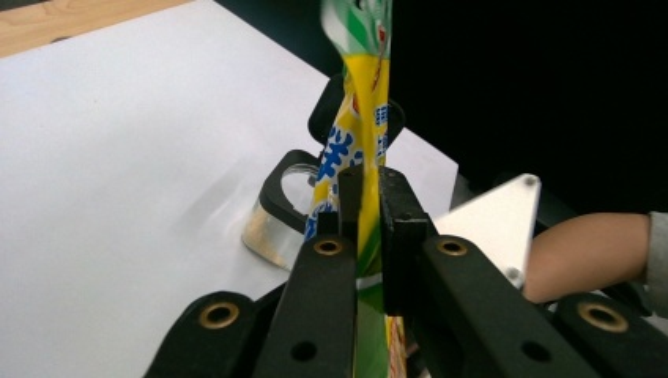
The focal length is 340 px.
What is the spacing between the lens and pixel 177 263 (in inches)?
11.40

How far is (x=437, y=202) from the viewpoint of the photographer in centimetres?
49.1

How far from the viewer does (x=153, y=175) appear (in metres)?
0.328

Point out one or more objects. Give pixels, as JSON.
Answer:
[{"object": "thin pouch", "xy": [358, 118]}]

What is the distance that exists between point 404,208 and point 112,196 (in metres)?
0.302

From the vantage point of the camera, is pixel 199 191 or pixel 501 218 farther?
pixel 199 191

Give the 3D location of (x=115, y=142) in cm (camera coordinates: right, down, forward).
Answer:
(-21.3, -4.6, 33.1)

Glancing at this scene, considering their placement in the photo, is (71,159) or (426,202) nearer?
(71,159)

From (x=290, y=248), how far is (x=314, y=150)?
162 millimetres

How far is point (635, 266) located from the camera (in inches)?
13.68

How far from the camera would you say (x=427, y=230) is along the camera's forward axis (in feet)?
0.267

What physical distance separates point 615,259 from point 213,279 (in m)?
0.394

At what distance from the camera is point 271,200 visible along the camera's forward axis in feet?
0.886

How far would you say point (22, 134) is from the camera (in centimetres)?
29.7

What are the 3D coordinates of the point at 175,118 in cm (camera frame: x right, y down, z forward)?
(-17.7, -7.9, 38.1)

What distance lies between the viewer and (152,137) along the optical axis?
35.3 cm

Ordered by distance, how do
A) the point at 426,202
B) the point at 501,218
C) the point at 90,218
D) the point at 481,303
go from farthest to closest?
the point at 426,202, the point at 90,218, the point at 501,218, the point at 481,303

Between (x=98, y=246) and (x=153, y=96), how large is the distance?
190mm
